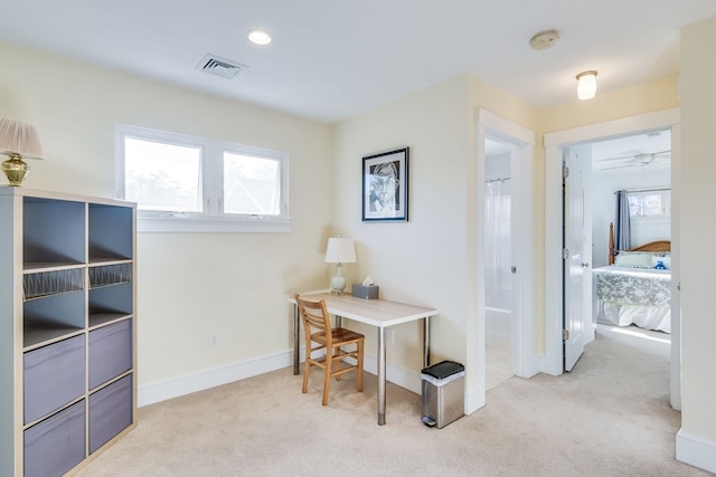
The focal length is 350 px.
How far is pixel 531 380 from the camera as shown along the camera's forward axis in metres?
3.01

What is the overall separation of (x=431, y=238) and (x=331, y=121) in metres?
1.66

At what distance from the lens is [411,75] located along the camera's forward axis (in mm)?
2498

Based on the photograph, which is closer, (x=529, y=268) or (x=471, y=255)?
(x=471, y=255)

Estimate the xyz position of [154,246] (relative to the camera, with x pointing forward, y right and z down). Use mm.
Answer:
(2586, -1487, 57)

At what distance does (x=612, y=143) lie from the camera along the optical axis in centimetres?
442

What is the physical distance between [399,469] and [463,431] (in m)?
0.57

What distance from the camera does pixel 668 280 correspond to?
13.9 feet

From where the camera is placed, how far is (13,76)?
2096 millimetres

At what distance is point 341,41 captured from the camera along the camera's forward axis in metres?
2.06

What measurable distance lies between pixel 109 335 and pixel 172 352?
2.14ft

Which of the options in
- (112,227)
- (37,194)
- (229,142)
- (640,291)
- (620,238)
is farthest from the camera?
(620,238)

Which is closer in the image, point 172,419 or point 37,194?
point 37,194

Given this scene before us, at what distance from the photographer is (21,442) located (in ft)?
5.26

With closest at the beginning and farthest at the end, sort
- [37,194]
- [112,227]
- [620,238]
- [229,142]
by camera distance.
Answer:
[37,194], [112,227], [229,142], [620,238]

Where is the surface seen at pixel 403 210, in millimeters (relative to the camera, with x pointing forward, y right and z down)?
(2891, 371, -229)

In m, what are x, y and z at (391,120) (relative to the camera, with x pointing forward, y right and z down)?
(3.01, 0.28, -1.01)

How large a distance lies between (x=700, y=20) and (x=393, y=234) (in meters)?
2.18

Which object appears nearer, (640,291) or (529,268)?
(529,268)

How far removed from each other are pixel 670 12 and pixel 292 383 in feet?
11.0

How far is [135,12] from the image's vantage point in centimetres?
178

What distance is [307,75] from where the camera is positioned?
8.19ft

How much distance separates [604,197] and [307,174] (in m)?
5.94
